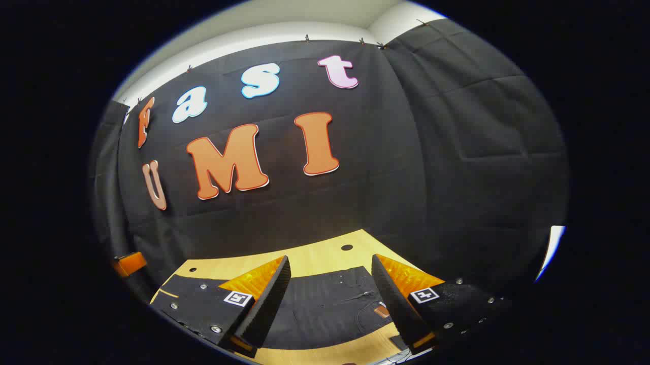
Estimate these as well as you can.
farther from viewpoint the spot at pixel (362, 191) vs the spot at pixel (355, 306) = The spot at pixel (362, 191).
depth at the spot at pixel (388, 231) = 89.6cm.
distance from the spot at pixel (362, 191) to the spot at pixel (392, 211) = 23.5cm.
greater camera distance (the spot at pixel (392, 211), the spot at pixel (285, 217)) = The spot at pixel (392, 211).
